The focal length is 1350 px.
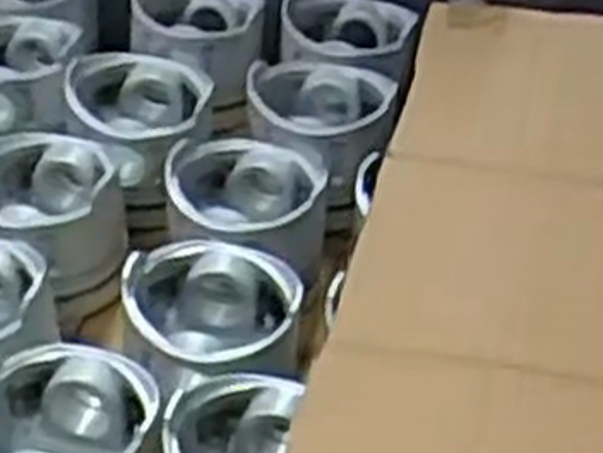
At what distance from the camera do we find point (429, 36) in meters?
0.984

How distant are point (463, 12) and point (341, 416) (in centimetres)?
38.0

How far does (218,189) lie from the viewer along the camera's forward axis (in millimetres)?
928

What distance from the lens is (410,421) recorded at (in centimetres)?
74.6

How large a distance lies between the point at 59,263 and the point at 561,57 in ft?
1.275

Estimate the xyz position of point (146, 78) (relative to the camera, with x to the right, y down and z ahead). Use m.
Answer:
(-0.114, -0.109, 0.989)

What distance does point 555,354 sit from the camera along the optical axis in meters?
0.745

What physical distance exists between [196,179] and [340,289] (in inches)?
6.92

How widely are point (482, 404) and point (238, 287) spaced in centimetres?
17.3

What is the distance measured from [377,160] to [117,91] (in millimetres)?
221

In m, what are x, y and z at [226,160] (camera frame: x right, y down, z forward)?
(-0.051, -0.045, 0.923)

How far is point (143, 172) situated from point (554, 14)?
0.323 m

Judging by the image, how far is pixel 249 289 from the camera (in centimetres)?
83.2

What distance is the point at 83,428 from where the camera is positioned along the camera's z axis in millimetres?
774

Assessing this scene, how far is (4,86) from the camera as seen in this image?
97.1 centimetres

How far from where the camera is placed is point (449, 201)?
2.865ft

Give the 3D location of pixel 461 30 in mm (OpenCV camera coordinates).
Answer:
(114, -140, 988)

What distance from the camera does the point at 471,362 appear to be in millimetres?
741
